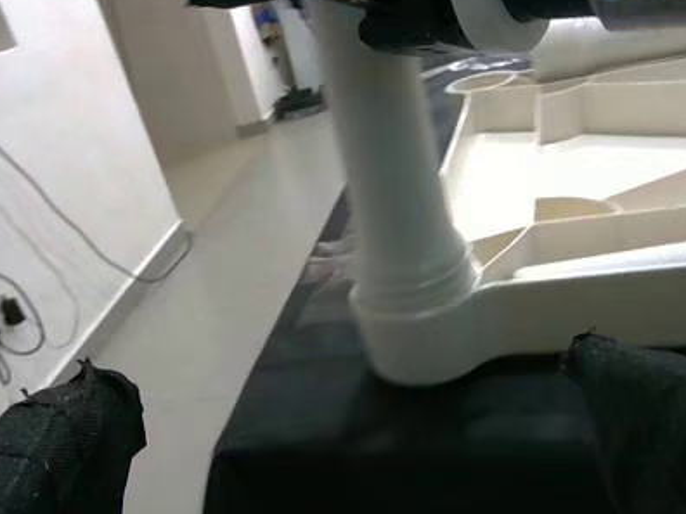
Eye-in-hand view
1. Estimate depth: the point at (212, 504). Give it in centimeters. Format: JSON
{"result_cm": 25.4}
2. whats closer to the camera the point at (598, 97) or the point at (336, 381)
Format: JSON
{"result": "point at (336, 381)"}
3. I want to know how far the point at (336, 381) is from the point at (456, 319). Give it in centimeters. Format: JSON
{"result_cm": 5.6}
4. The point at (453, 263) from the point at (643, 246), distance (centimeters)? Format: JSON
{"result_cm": 9.0}
